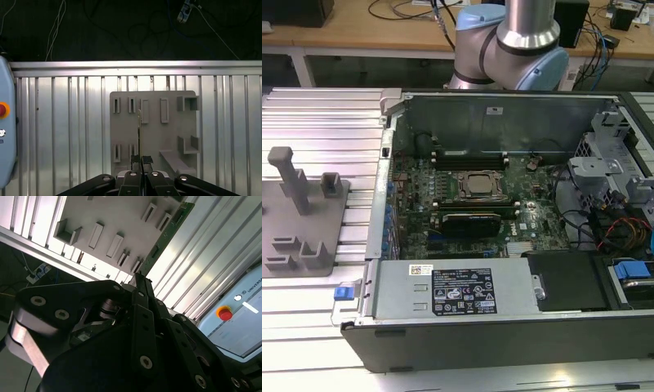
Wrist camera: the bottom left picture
depth diff the surface at [175, 279] - the plate near [119, 216] (metres) ... 0.08
additional distance the teach pendant near [241, 323] beyond the surface at [149, 373] (metres) ... 0.37
the green board near [165, 239] or the red button near [225, 314] in front ... green board
